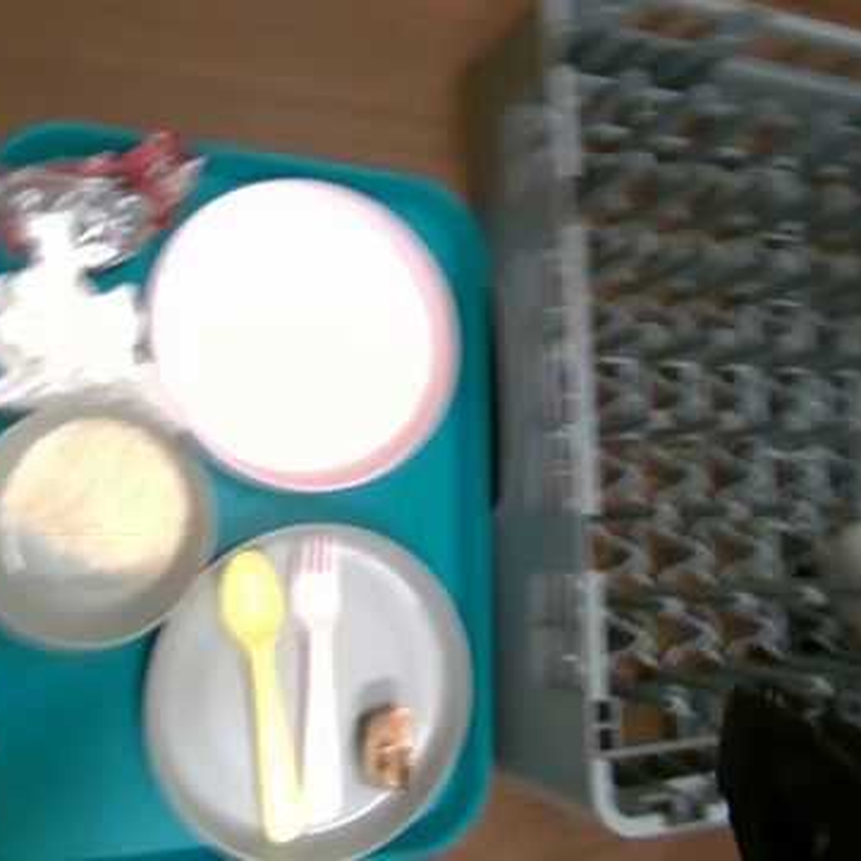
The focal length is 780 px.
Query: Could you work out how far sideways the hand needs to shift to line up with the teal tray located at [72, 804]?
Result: 14.6 cm left
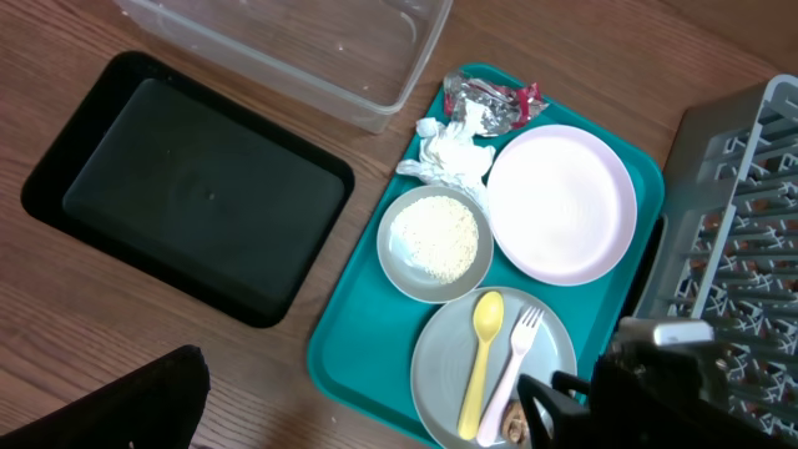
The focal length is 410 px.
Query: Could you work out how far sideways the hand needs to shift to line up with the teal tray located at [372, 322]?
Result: 3.0 cm left
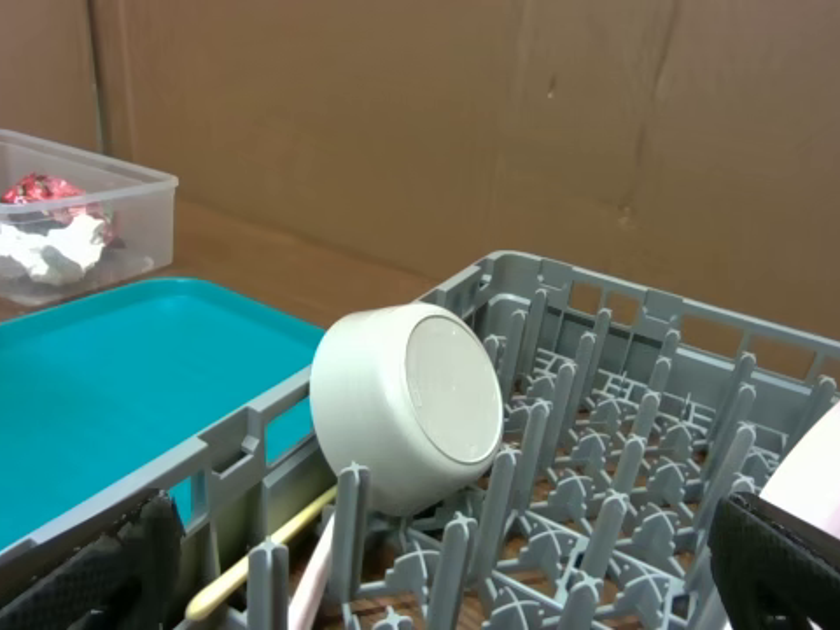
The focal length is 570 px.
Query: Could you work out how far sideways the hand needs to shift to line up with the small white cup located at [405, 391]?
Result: 2.0 cm left
